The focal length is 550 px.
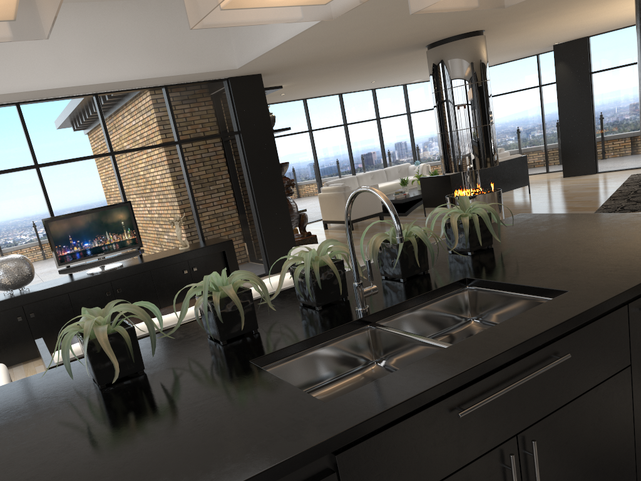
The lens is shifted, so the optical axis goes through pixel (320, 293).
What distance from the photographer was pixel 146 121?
22.8ft

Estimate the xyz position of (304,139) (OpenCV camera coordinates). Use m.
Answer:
(-0.36, -3.51, 12.58)

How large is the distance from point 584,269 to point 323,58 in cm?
632

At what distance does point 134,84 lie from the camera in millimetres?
6530

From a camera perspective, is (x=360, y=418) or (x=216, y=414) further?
(x=216, y=414)

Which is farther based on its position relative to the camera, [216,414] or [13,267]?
[13,267]

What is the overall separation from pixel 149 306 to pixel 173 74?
542 cm

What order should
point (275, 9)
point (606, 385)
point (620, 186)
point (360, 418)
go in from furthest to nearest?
point (620, 186) > point (275, 9) > point (606, 385) > point (360, 418)

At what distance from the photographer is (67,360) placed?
4.95ft

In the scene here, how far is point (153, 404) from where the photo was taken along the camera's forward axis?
143 cm

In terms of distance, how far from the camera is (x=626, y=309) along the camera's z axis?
1.59 metres

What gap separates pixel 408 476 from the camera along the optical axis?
1219 millimetres

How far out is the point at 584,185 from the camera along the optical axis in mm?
10480

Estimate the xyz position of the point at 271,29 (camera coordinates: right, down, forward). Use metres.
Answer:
(-0.52, -2.81, 5.88)

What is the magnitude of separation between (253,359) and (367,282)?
0.76 metres

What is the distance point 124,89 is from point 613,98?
9.54 meters

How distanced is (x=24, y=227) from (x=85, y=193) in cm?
79

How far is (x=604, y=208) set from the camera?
7.98 m

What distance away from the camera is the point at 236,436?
3.86ft

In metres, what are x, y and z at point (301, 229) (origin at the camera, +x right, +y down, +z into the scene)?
(-0.31, -1.03, 8.92)

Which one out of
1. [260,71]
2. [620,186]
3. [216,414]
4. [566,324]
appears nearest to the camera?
[216,414]

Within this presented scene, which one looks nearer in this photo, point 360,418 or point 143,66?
point 360,418

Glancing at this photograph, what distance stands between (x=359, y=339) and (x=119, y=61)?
561 cm
